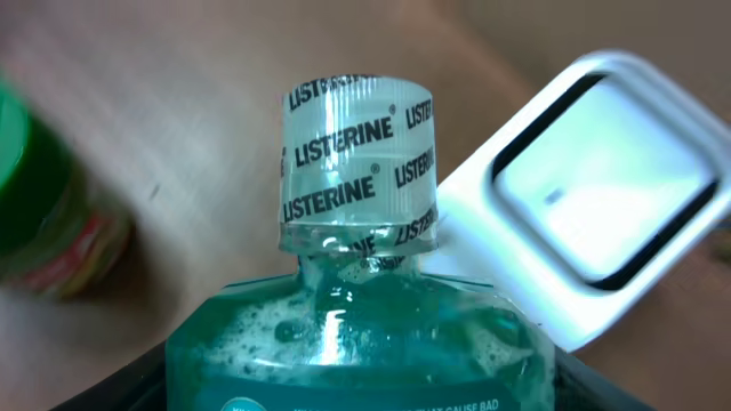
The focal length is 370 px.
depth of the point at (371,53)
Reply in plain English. The distance from the camera to the point at (371,53) is 263 mm.
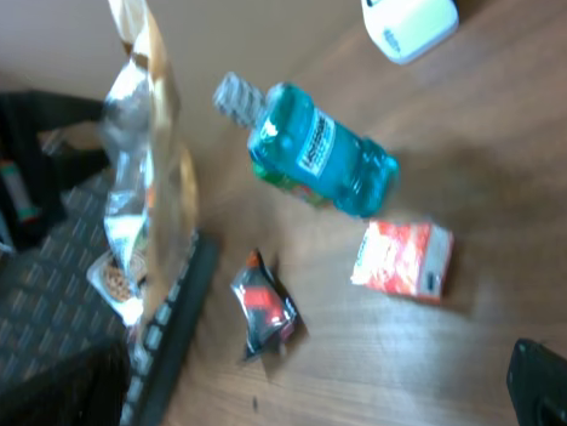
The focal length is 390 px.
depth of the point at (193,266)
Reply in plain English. The distance from the camera to the point at (193,266) is 645 mm.
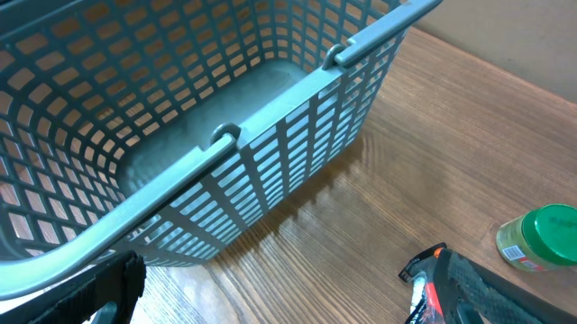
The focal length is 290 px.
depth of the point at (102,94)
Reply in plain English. The distance from the camera to the point at (102,94) is 387 mm.
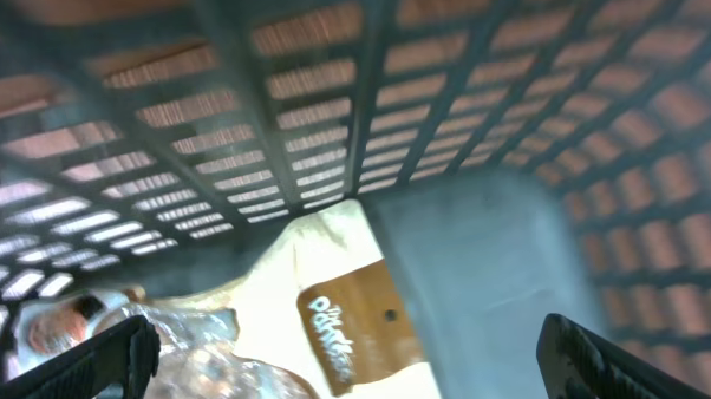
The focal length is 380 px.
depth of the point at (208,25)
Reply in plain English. The distance from the camera to the point at (208,25) is 86 mm.
